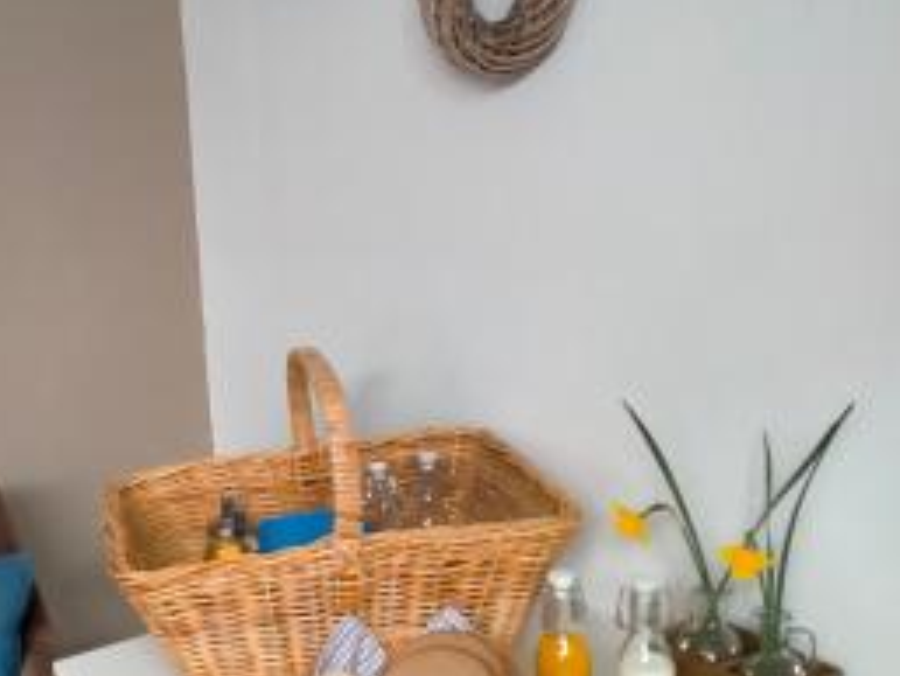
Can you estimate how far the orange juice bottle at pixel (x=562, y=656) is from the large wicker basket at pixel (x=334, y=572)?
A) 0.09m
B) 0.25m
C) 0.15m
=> B) 0.25m
